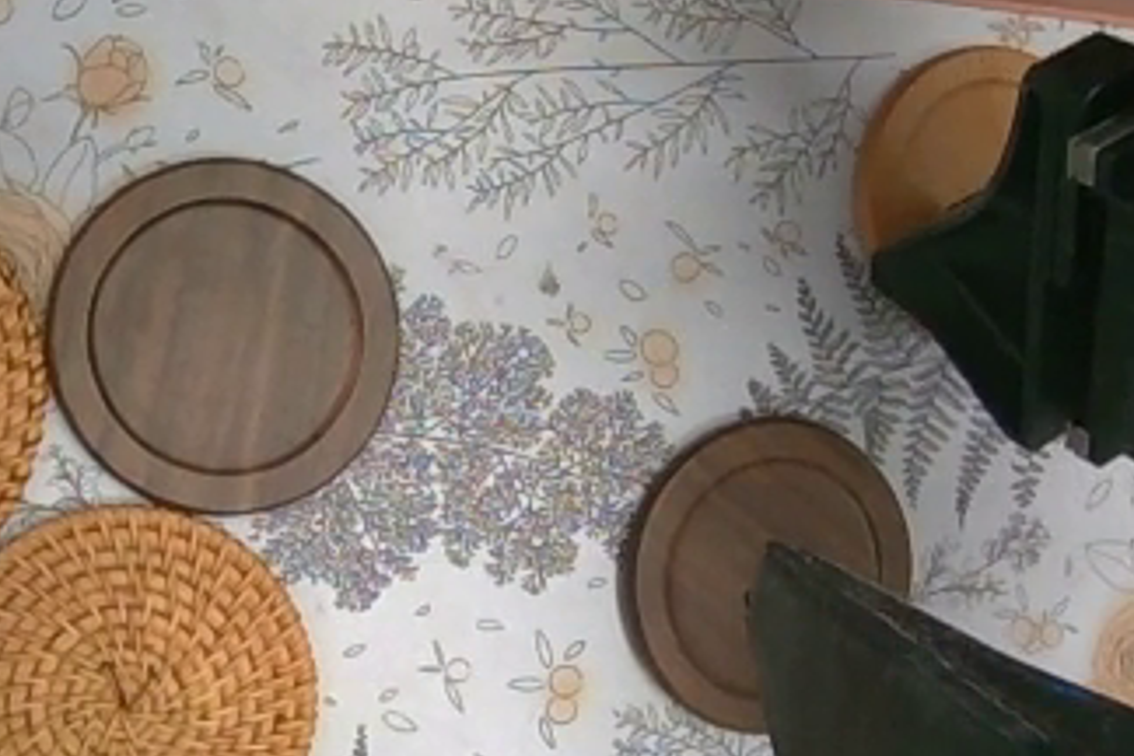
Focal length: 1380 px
> Which direction must the dark brown coaster at pixel <225, 313> be moved, horizontally, to be centred in the photograph?
a. right b. left
a
> Do you think the dark brown coaster at pixel <225, 313> is too wide for the gripper fingers if they open to 20 cm?
a. No b. Yes
a
